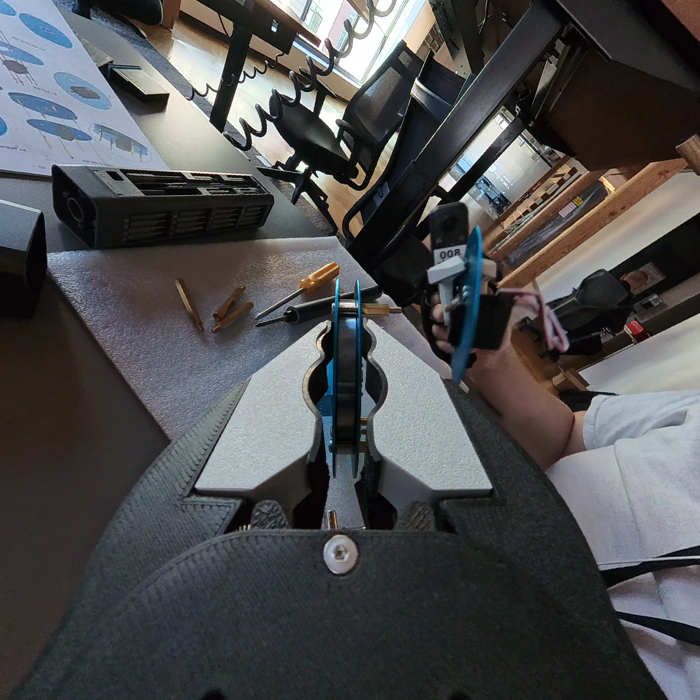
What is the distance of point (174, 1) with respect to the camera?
228.3cm

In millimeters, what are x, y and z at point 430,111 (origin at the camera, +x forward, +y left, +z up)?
(807, -220, 655)

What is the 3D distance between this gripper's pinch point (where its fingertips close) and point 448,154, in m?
0.649

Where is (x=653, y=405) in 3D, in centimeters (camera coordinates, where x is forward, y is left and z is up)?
(32.9, -34.0, -6.2)

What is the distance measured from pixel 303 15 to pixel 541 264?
4542 millimetres

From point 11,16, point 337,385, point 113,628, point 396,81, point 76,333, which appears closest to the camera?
point 113,628

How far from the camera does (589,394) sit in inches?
107.86

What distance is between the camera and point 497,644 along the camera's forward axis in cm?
4.1

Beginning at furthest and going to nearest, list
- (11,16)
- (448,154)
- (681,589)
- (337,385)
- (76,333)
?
(448,154)
(11,16)
(681,589)
(76,333)
(337,385)

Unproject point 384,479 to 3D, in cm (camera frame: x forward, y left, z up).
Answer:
(7.1, -0.8, -3.1)

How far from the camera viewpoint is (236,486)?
6.5 cm

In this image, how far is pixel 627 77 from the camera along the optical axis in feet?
1.735

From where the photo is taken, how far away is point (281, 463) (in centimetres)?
6.9

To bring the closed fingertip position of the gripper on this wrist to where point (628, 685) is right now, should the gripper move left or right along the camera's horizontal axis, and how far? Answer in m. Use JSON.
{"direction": "right", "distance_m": 0.039}

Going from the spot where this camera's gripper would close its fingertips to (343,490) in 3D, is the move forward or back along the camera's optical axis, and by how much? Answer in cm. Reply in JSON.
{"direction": "forward", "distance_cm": 4.7}

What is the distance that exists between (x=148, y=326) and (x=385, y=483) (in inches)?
7.33

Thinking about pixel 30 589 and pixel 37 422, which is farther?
pixel 37 422

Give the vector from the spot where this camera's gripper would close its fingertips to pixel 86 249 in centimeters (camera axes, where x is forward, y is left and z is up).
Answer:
(4.4, 17.5, 5.3)

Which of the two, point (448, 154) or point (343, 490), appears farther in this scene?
point (448, 154)

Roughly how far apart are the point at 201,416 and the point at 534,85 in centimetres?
143.1

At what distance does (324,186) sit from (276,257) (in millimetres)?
2539

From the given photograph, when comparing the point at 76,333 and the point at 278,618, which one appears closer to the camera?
the point at 278,618

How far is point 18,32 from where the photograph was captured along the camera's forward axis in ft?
0.862

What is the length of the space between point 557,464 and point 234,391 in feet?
1.353

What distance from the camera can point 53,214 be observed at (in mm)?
197

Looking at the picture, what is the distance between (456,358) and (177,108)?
463 mm

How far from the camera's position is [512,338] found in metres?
3.225
